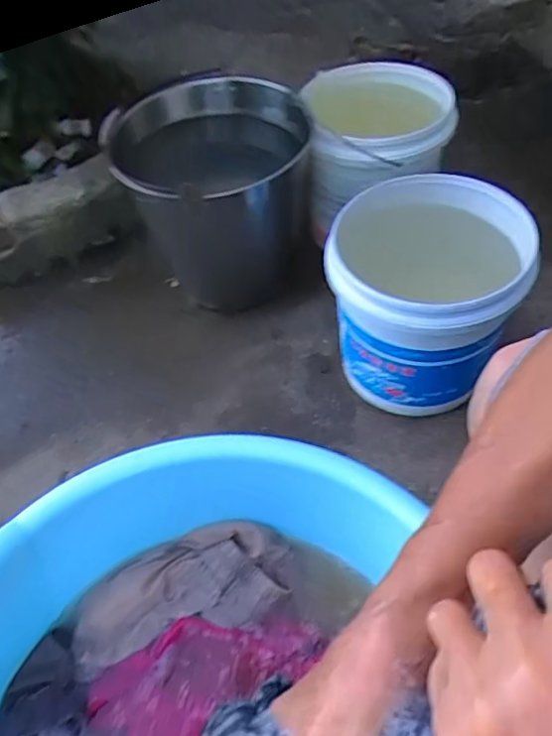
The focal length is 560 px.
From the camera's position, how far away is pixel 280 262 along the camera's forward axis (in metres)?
0.935

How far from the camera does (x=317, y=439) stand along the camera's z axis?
0.853 meters

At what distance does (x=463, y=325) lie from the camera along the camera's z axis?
0.663 metres

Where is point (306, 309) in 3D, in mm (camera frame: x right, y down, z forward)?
(54, -103, 994)

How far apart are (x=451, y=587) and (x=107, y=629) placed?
480 millimetres

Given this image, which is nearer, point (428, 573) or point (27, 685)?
point (428, 573)

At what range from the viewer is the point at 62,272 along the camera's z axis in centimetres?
105.5

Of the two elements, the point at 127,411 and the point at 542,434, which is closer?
the point at 542,434

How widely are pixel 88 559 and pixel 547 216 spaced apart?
976 millimetres

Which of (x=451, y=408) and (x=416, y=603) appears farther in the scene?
(x=451, y=408)

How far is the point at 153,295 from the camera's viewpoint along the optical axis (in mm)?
1065

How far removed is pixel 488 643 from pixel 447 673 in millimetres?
24

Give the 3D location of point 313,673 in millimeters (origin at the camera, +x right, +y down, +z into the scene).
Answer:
(20, 162, 296)

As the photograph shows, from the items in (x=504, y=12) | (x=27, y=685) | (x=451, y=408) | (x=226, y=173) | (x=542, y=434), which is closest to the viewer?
(x=542, y=434)

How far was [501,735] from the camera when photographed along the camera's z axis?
0.192 meters

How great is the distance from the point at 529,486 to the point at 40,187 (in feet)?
3.302

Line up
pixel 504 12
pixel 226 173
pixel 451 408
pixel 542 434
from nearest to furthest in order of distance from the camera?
pixel 542 434, pixel 451 408, pixel 226 173, pixel 504 12

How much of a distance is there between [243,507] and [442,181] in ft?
1.696

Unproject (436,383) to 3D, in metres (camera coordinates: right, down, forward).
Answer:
(0.227, 0.022, 0.791)

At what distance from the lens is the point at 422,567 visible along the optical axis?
27.7 cm

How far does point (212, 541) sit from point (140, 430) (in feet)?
0.867

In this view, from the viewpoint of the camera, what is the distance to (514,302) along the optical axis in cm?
67.4

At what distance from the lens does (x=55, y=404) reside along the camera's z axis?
90.3 centimetres
